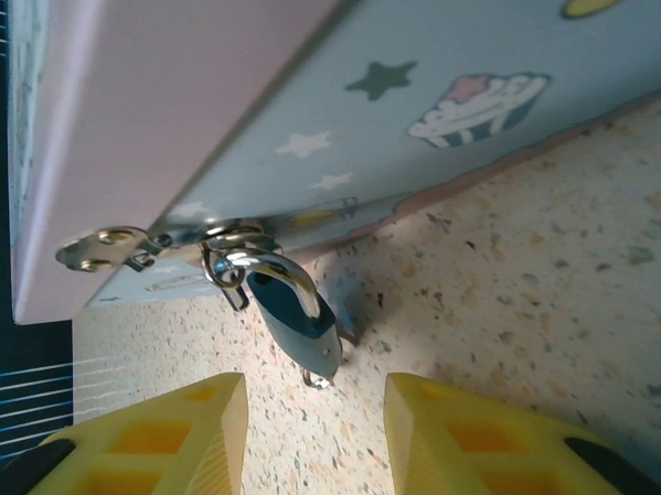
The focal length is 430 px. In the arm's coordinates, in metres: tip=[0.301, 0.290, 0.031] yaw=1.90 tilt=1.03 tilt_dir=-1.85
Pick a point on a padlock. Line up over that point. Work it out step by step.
Padlock: pixel (297, 324)
Going straight down, the gripper lands at: (389, 377)
Offset right in the image ≈ -0.004 m
Offset up in the image ≈ 0.015 m
Image right, in the arm's axes = (cos(yaw), sin(yaw)) = (cos(1.90), sin(1.90)) = (-0.323, 0.946)
Image up, in the arm's axes = (-sin(yaw), cos(yaw)) = (-0.946, -0.323)
Move = offset right × image right + offset up × image up = -0.004 × (-0.323, 0.946) + 0.015 × (-0.946, -0.323) = (-0.013, -0.009) m
Goal = tip + move = (0.301, 0.290) + (-0.013, -0.009) = (0.288, 0.281) m
Length of the move = √((-0.013)² + (-0.009)²) = 0.016 m
Lined up before the move (within 0.02 m)? 0.016 < 0.02, so yes
